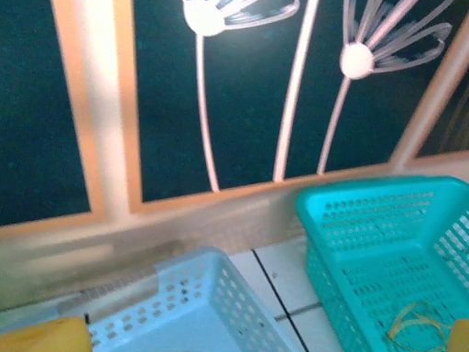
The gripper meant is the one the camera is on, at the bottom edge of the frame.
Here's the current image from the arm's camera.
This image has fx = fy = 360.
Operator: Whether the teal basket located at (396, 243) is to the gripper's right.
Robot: Yes
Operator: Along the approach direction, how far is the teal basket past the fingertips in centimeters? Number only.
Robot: 35.8
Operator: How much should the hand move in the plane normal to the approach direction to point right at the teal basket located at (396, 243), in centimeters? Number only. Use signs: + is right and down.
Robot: (18.1, 19.9)
